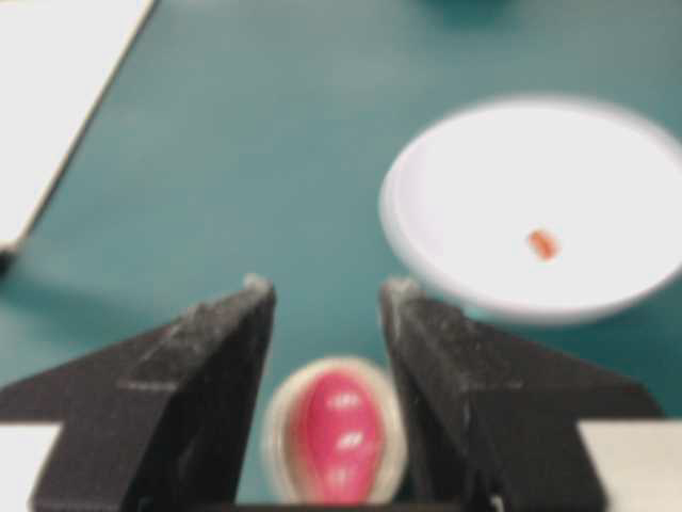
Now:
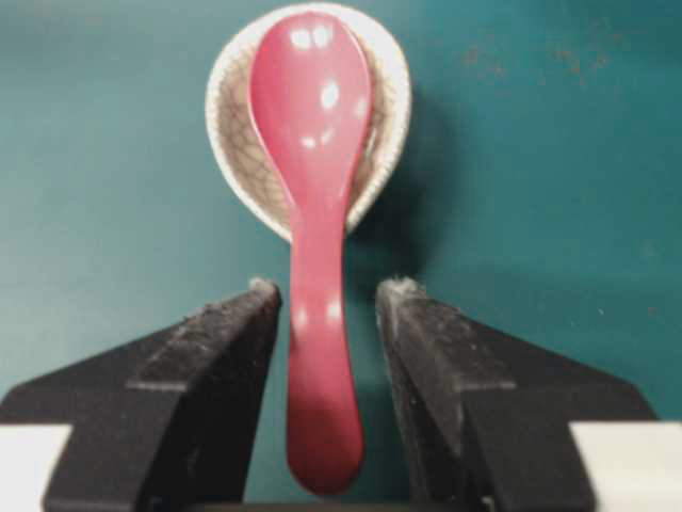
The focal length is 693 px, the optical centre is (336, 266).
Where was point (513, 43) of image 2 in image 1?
hidden
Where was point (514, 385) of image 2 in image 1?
on the gripper
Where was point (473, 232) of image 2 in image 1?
out of view
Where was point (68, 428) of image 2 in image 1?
on the gripper
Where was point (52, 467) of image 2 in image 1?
on the gripper
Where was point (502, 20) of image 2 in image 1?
hidden
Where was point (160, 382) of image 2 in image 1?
on the gripper
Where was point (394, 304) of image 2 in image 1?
on the gripper
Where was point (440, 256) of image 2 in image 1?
out of view
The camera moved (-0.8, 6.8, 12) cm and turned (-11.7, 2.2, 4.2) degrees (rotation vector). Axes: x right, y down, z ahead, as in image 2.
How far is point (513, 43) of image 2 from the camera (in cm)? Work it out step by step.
Match in image 1: hidden, so can't triangulate
Depth by eye ≈ 25.4 cm
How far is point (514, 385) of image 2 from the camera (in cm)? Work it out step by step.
Match in image 1: it moves with the camera, so can't triangulate
Depth by eye ≈ 8.6 cm
